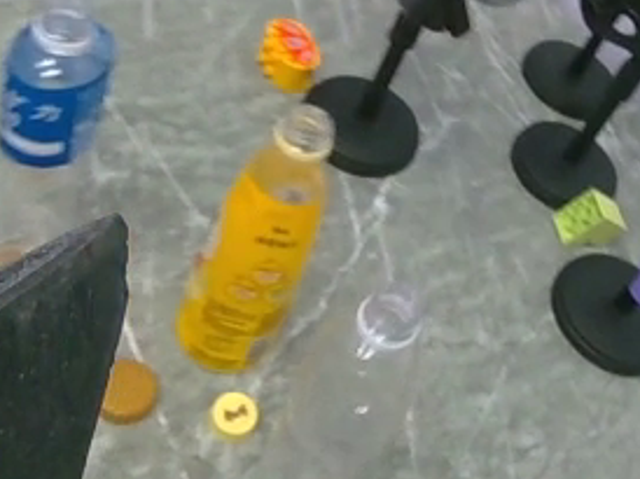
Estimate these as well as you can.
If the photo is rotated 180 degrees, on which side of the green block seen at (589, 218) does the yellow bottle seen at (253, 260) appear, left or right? Right.
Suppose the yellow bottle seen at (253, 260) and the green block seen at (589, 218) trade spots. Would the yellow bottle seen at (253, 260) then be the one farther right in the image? Yes.
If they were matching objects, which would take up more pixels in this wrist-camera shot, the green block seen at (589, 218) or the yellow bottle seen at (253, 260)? The yellow bottle.
